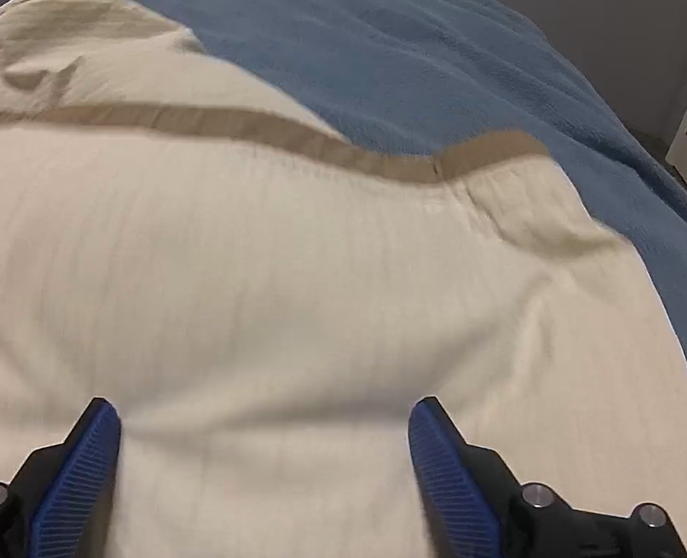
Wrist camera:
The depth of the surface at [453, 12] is 542 millimetres.
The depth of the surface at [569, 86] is 409 millimetres.
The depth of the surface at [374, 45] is 434 millimetres.
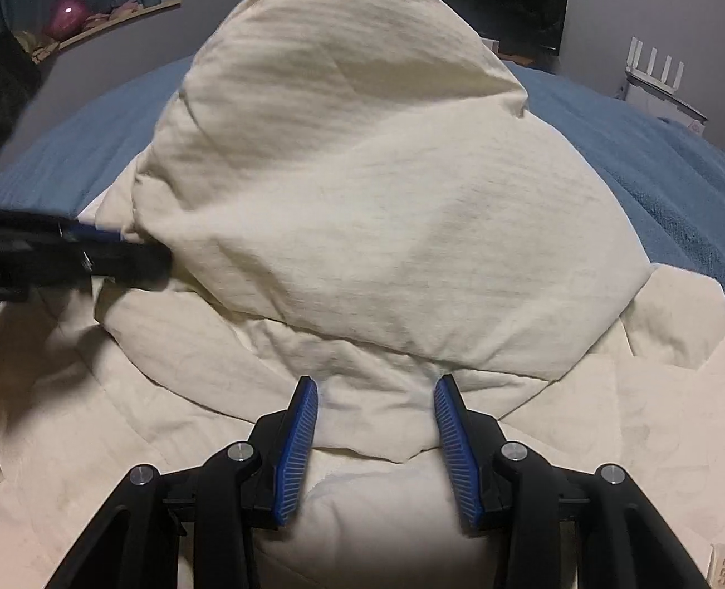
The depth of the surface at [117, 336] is 123 millimetres.
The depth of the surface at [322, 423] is 106 millimetres.
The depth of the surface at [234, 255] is 123 millimetres.
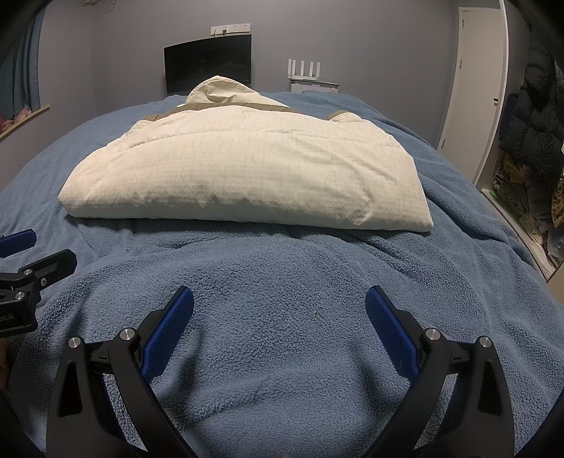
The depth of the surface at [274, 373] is 110 millimetres.
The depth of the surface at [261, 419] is 86 millimetres.
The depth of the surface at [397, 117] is 1767 millimetres.
